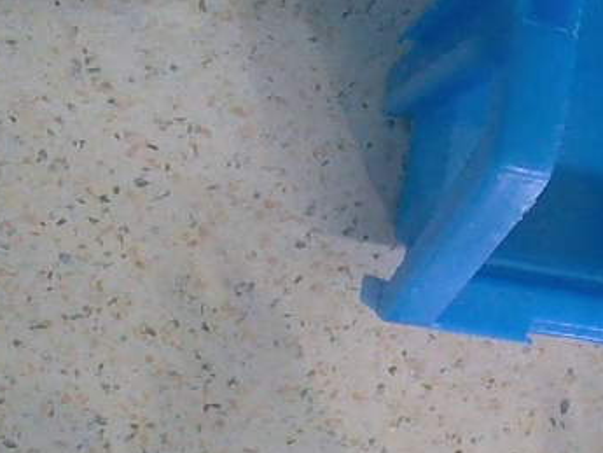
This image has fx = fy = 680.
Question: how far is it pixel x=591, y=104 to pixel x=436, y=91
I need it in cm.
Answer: ~8.9 cm

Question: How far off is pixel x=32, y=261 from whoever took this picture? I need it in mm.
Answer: ~214 mm

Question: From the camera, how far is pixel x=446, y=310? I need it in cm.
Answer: ~16.8 cm

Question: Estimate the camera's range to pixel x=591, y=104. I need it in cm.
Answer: ~22.6 cm

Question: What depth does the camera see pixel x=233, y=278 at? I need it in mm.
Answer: ~220 mm

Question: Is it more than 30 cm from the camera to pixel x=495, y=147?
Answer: Nope

